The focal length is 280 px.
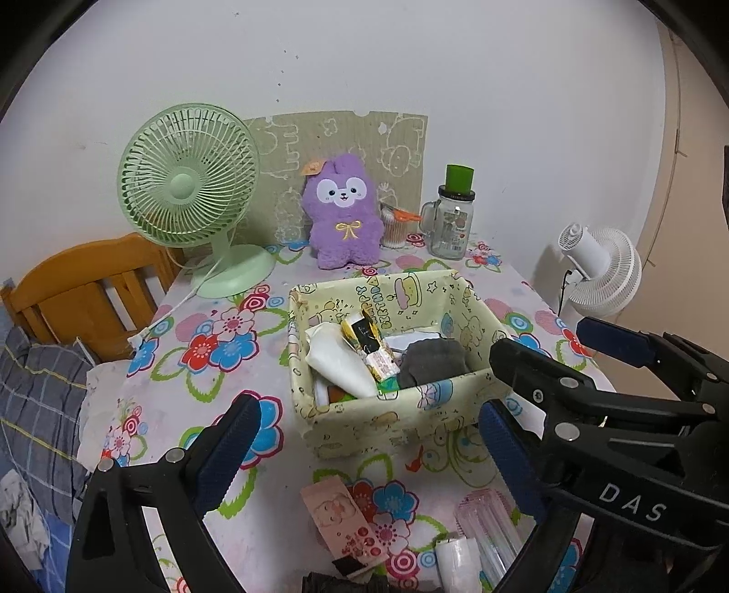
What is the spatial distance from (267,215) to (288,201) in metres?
0.055

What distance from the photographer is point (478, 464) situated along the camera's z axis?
237 mm

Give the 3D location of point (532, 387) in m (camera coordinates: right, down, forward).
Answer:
(0.060, 0.025, 0.087)

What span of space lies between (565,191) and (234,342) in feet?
3.013

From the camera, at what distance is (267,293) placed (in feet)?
1.468

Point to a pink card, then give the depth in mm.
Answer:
(344,521), 189 mm

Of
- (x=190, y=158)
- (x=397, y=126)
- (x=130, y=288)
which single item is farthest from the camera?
(x=130, y=288)

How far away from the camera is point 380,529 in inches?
7.56

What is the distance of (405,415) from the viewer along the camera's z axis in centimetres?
19.6

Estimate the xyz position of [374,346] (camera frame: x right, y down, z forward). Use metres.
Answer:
(0.006, 0.027, 0.270)

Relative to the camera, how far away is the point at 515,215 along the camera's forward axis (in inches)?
25.74

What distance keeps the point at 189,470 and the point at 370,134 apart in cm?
59.0

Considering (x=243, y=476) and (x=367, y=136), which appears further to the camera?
(x=367, y=136)

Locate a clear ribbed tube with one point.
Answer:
[490,525]

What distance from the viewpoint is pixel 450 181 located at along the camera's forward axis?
45.5cm

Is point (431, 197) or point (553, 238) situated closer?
point (431, 197)

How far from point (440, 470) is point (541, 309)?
345 mm

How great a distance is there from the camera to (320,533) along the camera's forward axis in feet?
0.614

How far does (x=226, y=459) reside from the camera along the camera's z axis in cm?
7.8
